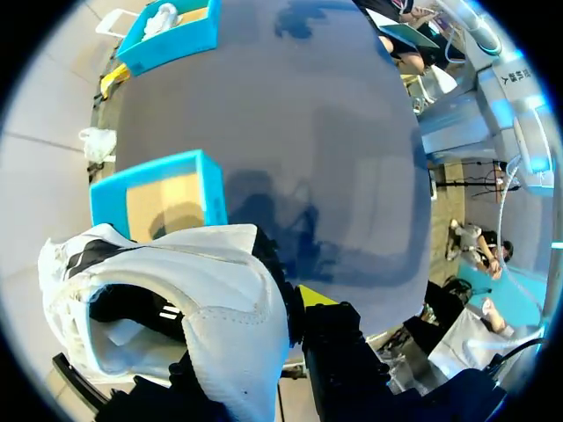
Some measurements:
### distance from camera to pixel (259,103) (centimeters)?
40.5 cm.

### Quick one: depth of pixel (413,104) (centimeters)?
88.9 cm.

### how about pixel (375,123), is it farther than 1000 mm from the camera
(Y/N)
N.

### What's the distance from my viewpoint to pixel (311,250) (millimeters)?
446 mm.

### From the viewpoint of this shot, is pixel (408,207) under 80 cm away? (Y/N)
Y.

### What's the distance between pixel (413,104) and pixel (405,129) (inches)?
34.0 in.

